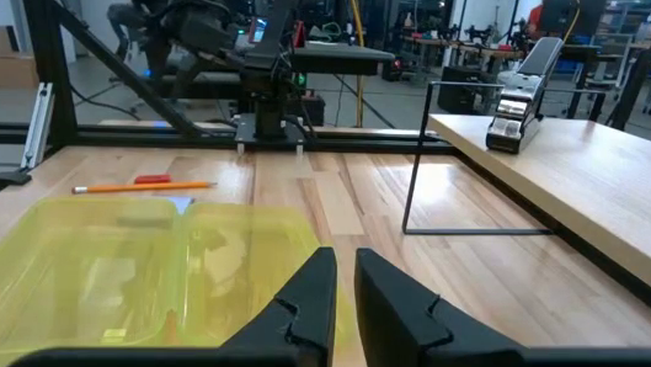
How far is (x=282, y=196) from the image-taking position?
0.570 m

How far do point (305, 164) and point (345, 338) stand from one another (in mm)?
411

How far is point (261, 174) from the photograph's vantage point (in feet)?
2.111

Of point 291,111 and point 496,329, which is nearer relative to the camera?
point 496,329

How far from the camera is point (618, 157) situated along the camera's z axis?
34.1 cm

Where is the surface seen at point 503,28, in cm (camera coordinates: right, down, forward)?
(193.9, -168.0, 441.9)

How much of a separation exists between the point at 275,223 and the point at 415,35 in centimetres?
446.6

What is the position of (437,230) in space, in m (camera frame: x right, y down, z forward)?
(0.142, 0.061, 0.511)

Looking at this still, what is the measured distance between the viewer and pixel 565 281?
0.435 m

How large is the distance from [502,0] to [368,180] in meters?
4.543

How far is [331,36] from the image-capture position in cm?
152.7

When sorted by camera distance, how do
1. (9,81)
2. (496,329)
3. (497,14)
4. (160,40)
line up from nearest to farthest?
(496,329)
(160,40)
(9,81)
(497,14)

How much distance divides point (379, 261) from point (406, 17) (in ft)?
15.849

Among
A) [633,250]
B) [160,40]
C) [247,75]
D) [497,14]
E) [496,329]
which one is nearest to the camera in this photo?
[633,250]

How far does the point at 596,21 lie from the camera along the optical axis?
3.461 meters

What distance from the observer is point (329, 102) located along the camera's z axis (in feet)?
11.269

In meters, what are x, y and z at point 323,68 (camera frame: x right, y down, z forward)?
(-0.009, -0.345, 1.204)

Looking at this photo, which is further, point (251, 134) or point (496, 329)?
point (251, 134)

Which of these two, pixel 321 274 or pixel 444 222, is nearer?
pixel 321 274

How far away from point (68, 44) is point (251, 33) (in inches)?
12.95

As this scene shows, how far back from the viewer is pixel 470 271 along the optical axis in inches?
17.18

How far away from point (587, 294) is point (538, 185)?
228mm

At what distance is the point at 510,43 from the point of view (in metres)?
4.000
